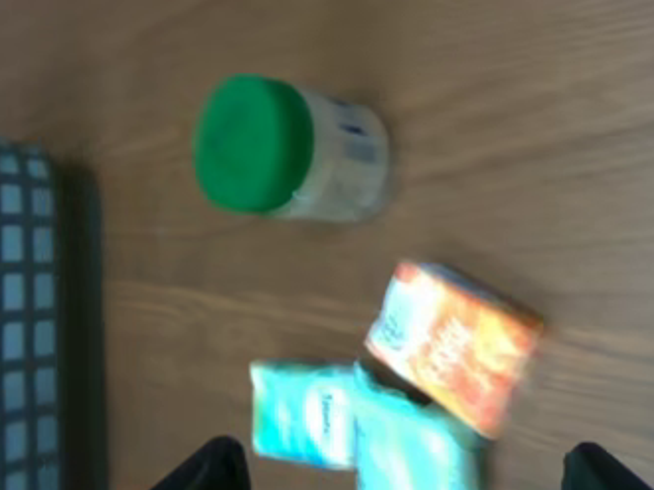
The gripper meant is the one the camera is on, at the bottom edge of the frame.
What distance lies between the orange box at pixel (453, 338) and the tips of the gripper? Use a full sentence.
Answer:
From the fingertips, the distance to the orange box at pixel (453, 338) comes to 19.9 cm.
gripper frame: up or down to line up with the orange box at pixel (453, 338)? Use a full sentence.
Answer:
In the gripper frame, pointing straight at the orange box at pixel (453, 338) requires the gripper to move down.
